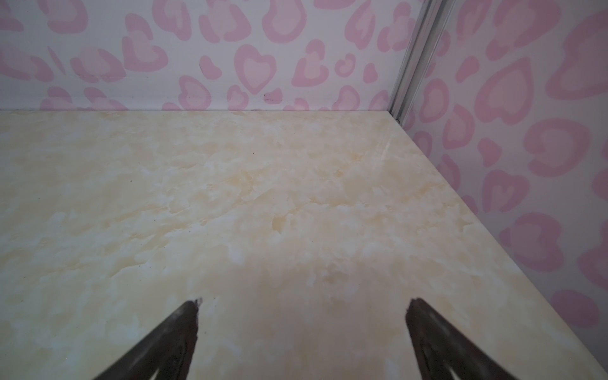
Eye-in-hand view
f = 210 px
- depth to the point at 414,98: 43.3 cm
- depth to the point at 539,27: 24.0 cm
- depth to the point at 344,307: 17.9 cm
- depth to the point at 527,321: 18.3 cm
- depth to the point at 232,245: 20.9 cm
